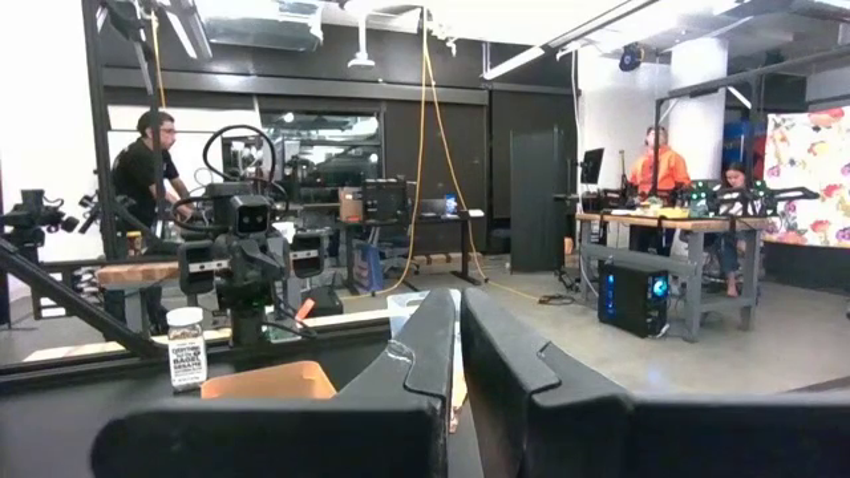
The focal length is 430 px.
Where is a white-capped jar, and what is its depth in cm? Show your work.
Position in the image: (187, 345)
Endpoints: (183, 308), (190, 388)
Span in the image = sqrt((190 - 183)^2 + (388 - 308)^2) = 80 px
True span: about 11.0 cm
Depth = focal length * true span / span in the image = 430 * 11.0 / 80 = 59.1 cm
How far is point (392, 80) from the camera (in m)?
4.837
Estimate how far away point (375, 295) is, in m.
4.477
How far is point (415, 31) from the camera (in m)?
4.854
